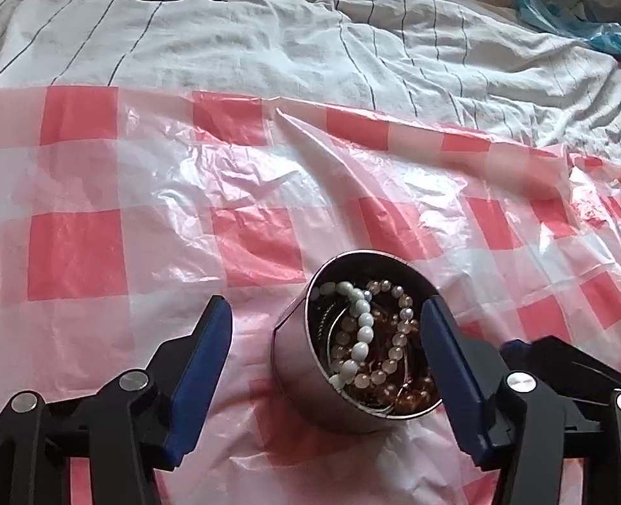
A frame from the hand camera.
Calculate the distance from the surface at column 208, row 20 to the surface at column 239, row 168. Answer: 8.2 inches
Roughly how far is the round metal tin at column 320, row 403 from the pink checked plastic sheet at column 70, row 236 in the actual scene? Answer: 6.4 inches
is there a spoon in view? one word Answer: No
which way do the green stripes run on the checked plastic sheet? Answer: no green stripes, it's red and white checks
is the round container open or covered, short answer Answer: open, no lid on
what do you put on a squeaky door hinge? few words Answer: a little lubricating oil
I want the one farther from the camera, the surface at column 488, row 304 or the surface at column 459, row 490. Answer: the surface at column 488, row 304
